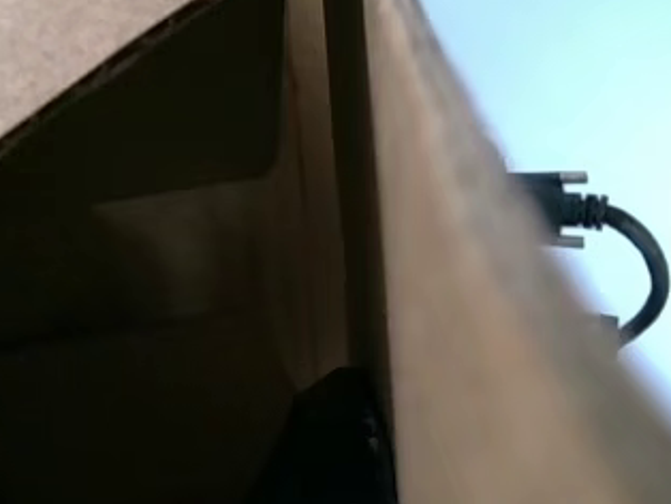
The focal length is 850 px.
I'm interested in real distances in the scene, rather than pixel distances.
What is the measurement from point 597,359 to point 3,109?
0.04m

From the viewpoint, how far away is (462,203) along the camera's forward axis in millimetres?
58

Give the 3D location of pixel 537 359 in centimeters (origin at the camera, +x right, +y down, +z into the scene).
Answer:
(1.2, 0.7, 5.1)

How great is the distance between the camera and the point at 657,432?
0.05 m

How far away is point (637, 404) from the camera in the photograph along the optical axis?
0.05 metres

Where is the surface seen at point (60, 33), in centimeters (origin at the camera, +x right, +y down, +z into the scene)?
(-1.8, -1.4, 5.5)

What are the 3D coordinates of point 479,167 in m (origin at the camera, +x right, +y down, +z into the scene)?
(0.010, -0.006, 0.060)

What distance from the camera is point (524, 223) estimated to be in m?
0.06

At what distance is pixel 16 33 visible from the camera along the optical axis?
5.6cm

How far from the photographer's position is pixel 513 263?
5.5cm

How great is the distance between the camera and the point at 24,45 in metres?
0.06

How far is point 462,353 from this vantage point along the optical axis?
0.06 m

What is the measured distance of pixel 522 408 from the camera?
5.1cm
